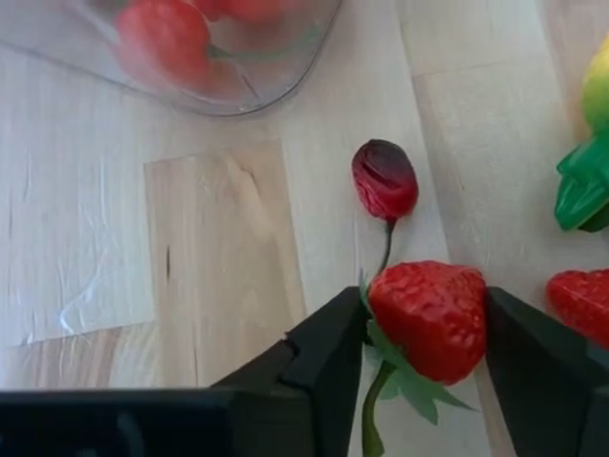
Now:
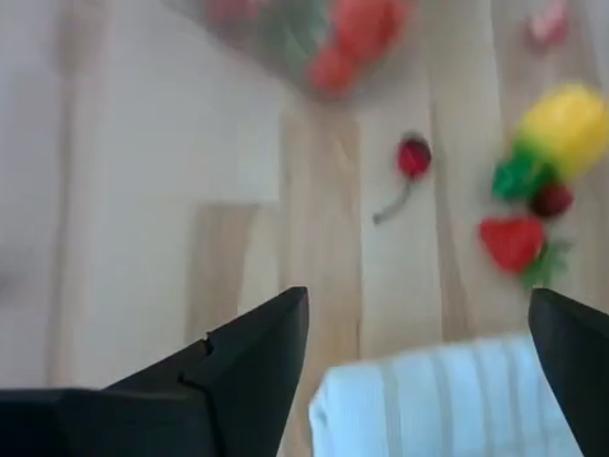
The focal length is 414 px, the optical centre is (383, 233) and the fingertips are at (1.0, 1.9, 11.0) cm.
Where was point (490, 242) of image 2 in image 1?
[582, 317]
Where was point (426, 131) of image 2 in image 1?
[411, 127]
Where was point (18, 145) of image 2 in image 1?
out of view
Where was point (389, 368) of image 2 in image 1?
out of view
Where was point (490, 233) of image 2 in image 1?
[576, 301]
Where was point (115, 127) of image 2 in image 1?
out of view
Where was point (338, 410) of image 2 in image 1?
out of view
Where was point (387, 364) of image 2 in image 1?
out of view
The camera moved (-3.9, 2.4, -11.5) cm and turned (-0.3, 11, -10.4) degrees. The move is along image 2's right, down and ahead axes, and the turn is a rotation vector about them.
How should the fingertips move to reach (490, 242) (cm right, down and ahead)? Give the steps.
Same point in image 1: (582, 317)
Lens distortion: small
Without the rotation = (582, 317) rotated by (0.3, -11, 10.4) degrees = (475, 335)
Disparity in y = 335 − 242 = 93 px
Pixels from centre = 335 − 233 = 102 px
Depth = (focal length × move down − pixels from centre × move ahead) / disparity = (414 × 2.4 − 102 × (-11.5)) / 93 = (993.6 − (-1173)) / 93 = 2166.6 / 93 = 23.3 cm
Right of the camera = (x − centre x) × depth / focal length = (490 − 383) × 23.3 / 414 = 6.0 cm
Down from the camera = (y − centre y) × depth / focal length = (242 − 233) × 23.3 / 414 = 0.5 cm
From the fingertips = (right, down, depth) − fingertips = (6.0, 0.5, 23.3) − (1.0, 1.9, 11.0) = (5.0, -1.4, 12.3) cm
Between the fingers? no
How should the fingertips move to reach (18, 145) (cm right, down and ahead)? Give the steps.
Same point in image 1: out of view, so can't triangulate
Depth by eye ≈ 19.4 cm
Right of the camera ≈ -17.4 cm
Down from the camera ≈ -4.2 cm
From the fingertips = (right, down, depth) − fingertips = (-17.4, -4.2, 19.4) − (1.0, 1.9, 11.0) = (-18.4, -6.1, 8.4) cm
Between the fingers? no
